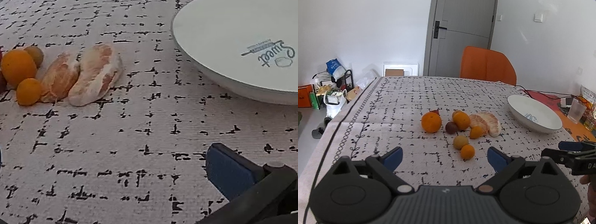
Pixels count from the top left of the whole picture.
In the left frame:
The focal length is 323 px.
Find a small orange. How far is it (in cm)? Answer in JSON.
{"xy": [29, 91], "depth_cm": 28.9}
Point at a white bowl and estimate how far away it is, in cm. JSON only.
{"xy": [222, 24], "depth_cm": 33.0}
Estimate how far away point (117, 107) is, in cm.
27.1
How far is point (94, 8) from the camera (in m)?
0.46
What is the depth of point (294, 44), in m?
0.29
